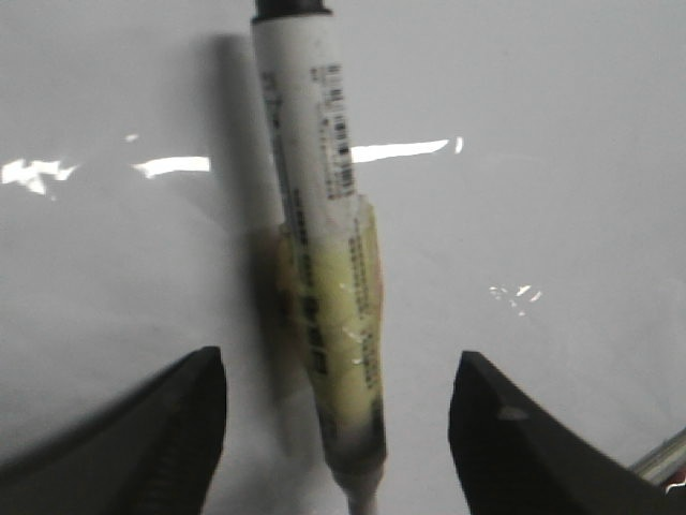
Query: Tell me how far into the scene pixel x=341, y=162 sits, measured from the camera. Reply in plain English.
Result: Maybe 107 millimeters.
Query: Could you check if pixel x=358, y=440 is closer to the camera than 220 millimeters? Yes or no?
Result: yes
Query: Say the depth of pixel x=333, y=328. Reply in plain English.
Result: Roughly 114 millimeters from the viewpoint.
Query: Which one is more in the foreground, pixel x=539, y=212 or pixel x=315, y=74? Reply in plain English.
Result: Pixel x=315, y=74, by the look of it.
Query: Does pixel x=511, y=75 sit beyond the 300 millimeters mark from the camera? Yes or no?
Result: no
Query: For this image, determine the depth of pixel x=362, y=70. Reply in plain English.
Result: About 135 millimeters.
